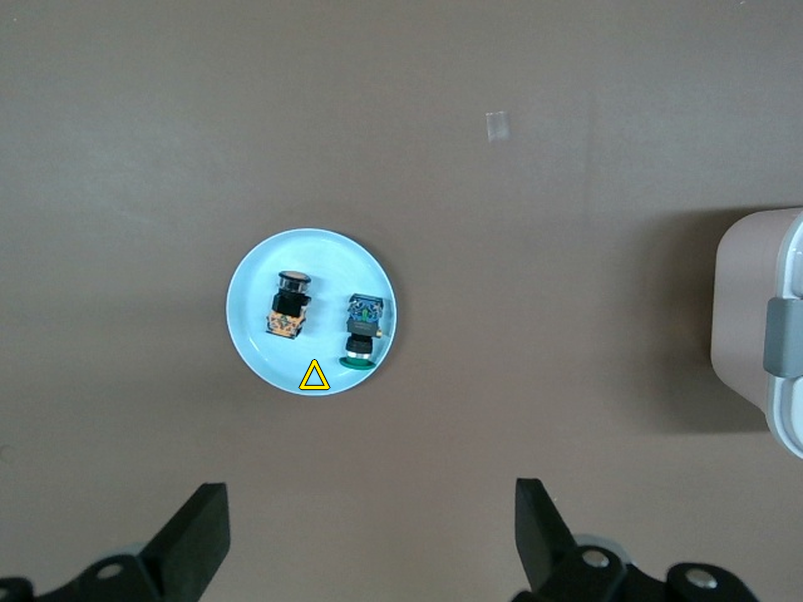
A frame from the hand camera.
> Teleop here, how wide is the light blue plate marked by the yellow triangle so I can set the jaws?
I'd estimate 18.5 centimetres.
